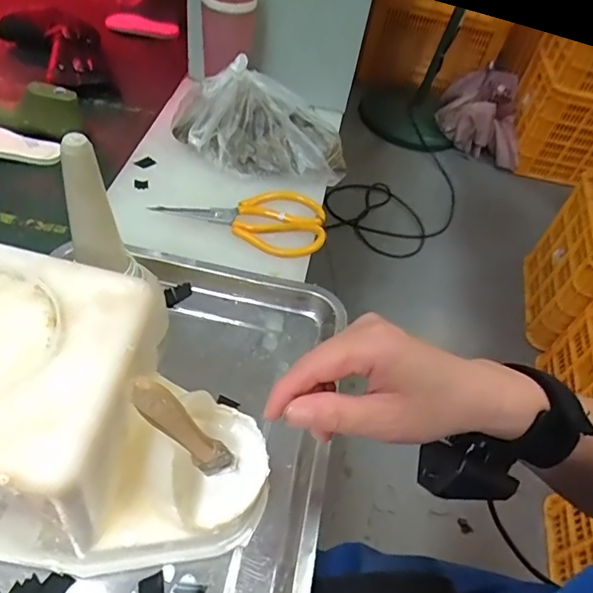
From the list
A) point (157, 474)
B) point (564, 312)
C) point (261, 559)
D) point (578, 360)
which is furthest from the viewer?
point (564, 312)

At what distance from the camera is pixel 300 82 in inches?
40.81

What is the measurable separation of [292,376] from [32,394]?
4.97 inches

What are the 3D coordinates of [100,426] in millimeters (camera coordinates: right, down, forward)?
(-95, 63, 252)

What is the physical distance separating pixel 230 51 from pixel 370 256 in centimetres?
135.3

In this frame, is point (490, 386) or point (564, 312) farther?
point (564, 312)

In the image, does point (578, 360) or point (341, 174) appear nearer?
point (341, 174)

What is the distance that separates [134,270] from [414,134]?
2309mm

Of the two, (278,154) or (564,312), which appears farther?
(564,312)

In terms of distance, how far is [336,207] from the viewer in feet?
7.180

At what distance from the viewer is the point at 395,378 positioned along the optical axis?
10.27 inches

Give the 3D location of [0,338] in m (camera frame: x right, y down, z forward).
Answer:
(-0.150, 0.021, 0.261)

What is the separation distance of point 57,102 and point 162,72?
0.732ft

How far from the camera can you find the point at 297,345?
492 mm

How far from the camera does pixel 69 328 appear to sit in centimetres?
27.2

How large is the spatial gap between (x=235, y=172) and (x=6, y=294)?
1.295ft

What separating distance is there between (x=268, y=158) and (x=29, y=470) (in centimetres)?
47.3

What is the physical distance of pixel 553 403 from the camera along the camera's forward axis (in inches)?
11.39

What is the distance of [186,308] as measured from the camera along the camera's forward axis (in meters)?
0.496

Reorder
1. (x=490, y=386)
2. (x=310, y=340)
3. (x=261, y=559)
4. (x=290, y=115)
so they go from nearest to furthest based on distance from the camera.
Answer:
(x=490, y=386) < (x=261, y=559) < (x=310, y=340) < (x=290, y=115)

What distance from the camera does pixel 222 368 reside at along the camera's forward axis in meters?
0.459

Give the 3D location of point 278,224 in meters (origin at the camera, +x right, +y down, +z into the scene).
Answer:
(-0.020, -0.082, 0.586)

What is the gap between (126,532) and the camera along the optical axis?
324mm
